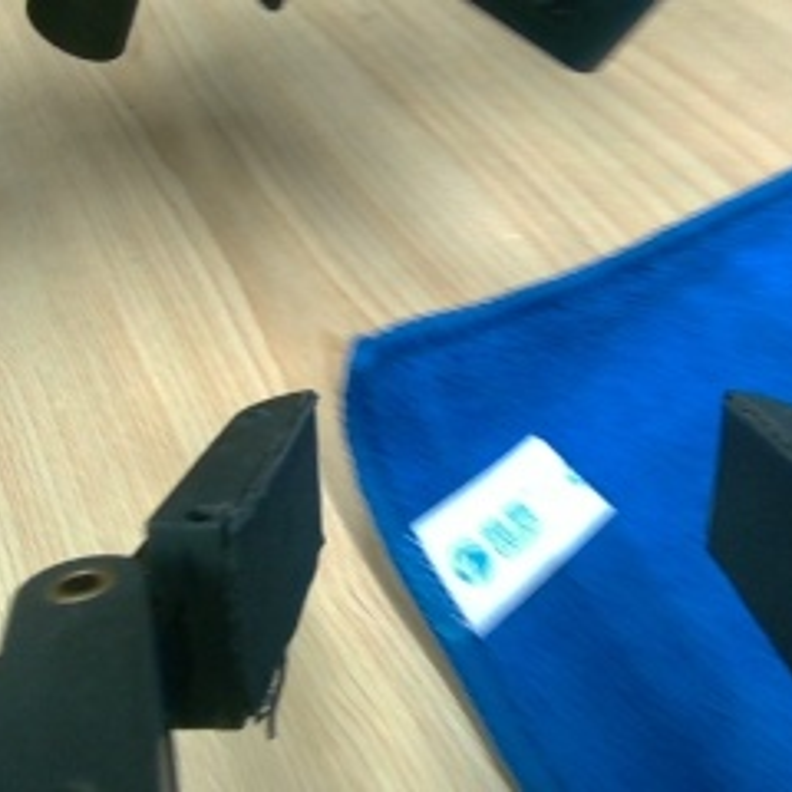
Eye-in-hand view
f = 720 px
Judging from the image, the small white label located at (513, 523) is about 34 mm long.
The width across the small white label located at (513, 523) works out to 23 mm.
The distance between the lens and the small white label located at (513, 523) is 138 mm.
